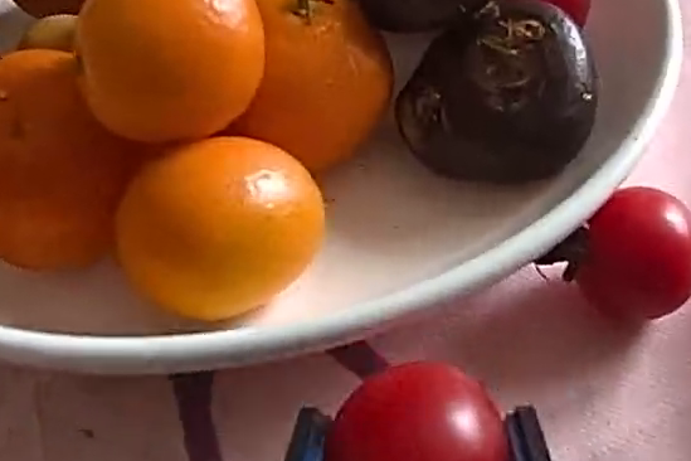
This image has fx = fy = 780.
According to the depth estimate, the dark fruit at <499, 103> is 16.5 centimetres from the camera.
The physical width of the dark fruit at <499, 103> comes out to 4.5 centimetres.
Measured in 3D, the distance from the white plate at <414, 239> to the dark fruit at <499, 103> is 3.5 centimetres.
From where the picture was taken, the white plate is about 17.0 centimetres away.
